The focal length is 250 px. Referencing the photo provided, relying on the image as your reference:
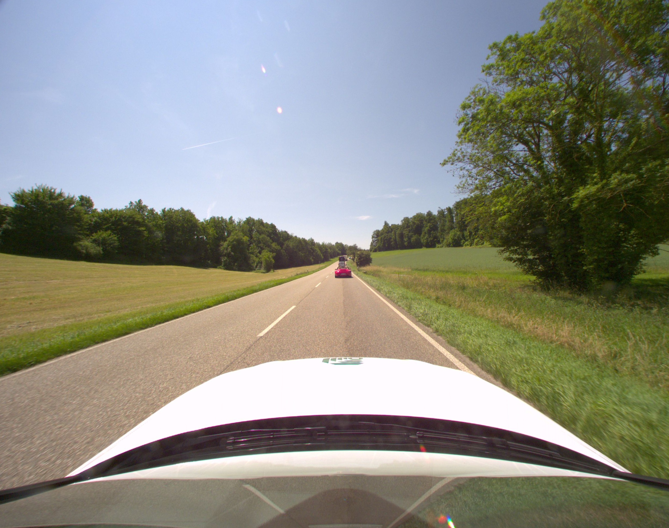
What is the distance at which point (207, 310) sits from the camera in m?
10.2

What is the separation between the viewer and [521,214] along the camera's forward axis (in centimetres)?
1941

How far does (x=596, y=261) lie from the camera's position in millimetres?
16489

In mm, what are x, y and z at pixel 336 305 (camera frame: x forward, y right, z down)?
(9434, -90, 1606)

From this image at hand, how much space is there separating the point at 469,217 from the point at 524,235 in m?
4.81

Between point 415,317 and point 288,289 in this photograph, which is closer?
point 415,317

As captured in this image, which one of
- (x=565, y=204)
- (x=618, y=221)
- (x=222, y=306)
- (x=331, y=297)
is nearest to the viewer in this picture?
(x=222, y=306)

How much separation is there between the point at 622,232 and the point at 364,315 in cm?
1950

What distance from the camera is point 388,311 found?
814 centimetres

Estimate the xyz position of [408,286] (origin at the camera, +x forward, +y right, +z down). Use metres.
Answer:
(21.64, 6.00, 2.04)

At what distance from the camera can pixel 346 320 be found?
22.6 ft

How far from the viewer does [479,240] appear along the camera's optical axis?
2181cm

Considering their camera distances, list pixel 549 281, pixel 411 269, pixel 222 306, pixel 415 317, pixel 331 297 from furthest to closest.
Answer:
pixel 411 269 → pixel 549 281 → pixel 331 297 → pixel 222 306 → pixel 415 317

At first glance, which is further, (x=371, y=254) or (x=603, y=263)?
(x=371, y=254)

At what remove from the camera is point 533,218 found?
1921 centimetres

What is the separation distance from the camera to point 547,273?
19.7 metres

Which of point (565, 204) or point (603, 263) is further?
point (603, 263)

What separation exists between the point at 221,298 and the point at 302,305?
516 centimetres

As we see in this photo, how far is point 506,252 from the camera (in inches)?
832

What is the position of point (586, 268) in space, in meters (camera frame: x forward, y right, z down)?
(16.94, 16.73, 0.40)

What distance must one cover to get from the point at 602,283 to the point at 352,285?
16.7 metres

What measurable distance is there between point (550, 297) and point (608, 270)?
5.17 meters

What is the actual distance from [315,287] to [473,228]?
46.9ft
